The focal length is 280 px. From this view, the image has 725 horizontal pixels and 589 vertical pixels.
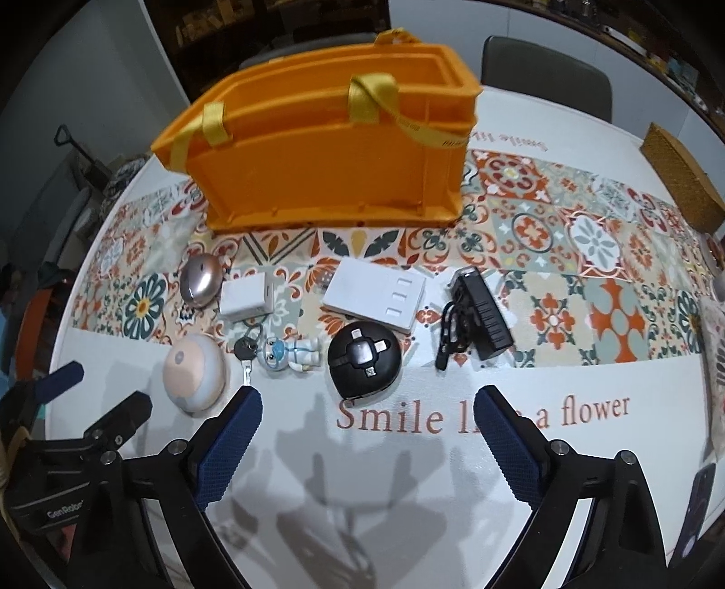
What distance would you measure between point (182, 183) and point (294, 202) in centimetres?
30.6

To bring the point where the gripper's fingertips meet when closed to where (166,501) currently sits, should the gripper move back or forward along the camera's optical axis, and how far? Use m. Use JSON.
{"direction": "back", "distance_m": 0.085}

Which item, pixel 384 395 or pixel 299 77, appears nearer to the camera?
pixel 384 395

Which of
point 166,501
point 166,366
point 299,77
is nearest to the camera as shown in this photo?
point 166,501

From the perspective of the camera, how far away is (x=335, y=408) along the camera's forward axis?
0.209 m

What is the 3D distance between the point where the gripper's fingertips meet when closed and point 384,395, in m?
0.085

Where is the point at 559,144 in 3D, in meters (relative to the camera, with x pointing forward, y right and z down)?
(0.324, 0.326, -0.283)

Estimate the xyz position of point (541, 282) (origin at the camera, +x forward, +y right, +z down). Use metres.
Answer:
(0.230, 0.168, -0.029)

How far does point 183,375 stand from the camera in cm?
19.9

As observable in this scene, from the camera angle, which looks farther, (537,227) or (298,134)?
(537,227)

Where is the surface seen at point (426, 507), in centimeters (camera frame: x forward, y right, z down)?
(16.9, 4.5, 14.7)

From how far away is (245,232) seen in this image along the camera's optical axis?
298 mm

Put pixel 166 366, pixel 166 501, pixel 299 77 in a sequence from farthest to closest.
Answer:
pixel 299 77 > pixel 166 366 > pixel 166 501

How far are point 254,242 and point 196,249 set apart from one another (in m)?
0.090

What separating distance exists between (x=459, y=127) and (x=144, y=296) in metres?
0.397

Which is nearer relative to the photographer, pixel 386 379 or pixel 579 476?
pixel 579 476

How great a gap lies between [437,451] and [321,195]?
250mm

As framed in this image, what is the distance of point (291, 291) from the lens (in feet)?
0.840

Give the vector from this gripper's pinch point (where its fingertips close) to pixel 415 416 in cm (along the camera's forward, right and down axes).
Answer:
(7.0, 3.6, 4.2)

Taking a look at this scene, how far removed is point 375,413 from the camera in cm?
20.4

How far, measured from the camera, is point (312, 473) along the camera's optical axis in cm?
18.9

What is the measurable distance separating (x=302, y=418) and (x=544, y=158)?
45.6 centimetres

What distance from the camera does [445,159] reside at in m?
0.202

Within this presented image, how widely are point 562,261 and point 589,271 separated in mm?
37

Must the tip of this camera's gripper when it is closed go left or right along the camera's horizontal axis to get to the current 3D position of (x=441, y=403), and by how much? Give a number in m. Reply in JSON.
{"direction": "right", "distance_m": 0.056}

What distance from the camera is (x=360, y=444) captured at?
19.6 cm

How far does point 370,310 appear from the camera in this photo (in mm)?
221
